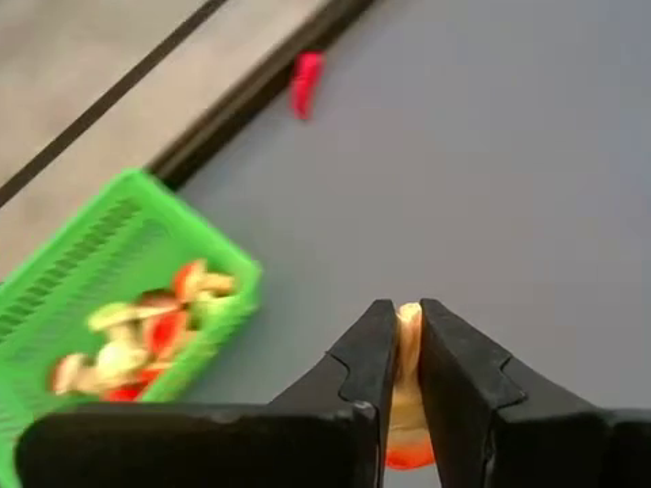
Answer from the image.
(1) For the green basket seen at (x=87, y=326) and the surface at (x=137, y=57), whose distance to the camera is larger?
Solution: surface at (x=137, y=57)
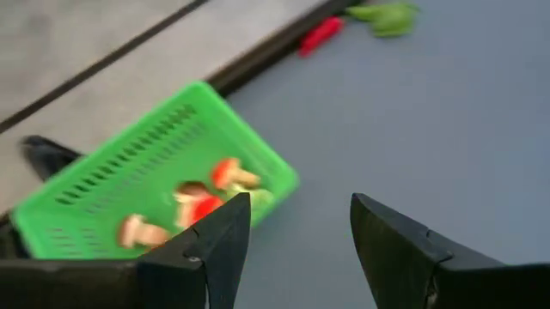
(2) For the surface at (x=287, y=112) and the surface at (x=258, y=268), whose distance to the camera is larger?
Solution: surface at (x=287, y=112)
